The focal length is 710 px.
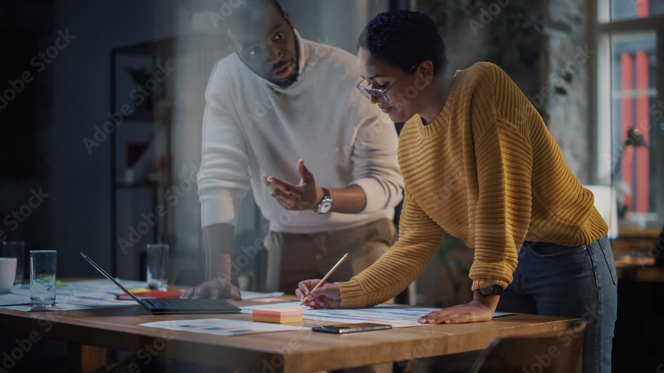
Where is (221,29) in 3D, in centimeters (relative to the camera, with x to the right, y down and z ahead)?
(-41, -59, 266)

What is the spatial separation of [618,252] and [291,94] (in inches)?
103

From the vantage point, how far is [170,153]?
322 cm

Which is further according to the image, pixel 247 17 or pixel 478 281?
pixel 247 17

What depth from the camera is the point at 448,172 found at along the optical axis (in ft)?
5.17

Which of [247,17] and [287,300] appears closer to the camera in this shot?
[287,300]

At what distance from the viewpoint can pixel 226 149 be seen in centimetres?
249

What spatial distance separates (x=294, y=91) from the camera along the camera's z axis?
2.47m

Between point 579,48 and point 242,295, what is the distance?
3405mm

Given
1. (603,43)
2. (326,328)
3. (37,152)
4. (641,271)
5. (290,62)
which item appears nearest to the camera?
(326,328)

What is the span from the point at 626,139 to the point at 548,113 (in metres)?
0.50

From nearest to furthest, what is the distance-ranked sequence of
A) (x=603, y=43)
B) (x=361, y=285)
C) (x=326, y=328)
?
(x=326, y=328) → (x=361, y=285) → (x=603, y=43)

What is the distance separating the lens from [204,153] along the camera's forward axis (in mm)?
2570

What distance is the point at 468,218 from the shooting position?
1.55 metres

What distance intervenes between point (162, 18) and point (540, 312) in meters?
2.17

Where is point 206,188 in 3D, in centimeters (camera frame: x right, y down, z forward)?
(-44, 1, 250)

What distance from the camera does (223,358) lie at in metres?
1.09

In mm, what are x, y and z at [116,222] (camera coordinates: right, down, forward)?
(-923, 155, 3040)

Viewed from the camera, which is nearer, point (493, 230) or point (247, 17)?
point (493, 230)

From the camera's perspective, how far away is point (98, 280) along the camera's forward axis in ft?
8.64

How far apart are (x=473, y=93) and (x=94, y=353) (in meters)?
1.51

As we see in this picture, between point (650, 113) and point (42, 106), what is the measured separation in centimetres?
422

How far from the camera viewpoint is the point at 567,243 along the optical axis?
5.06 ft
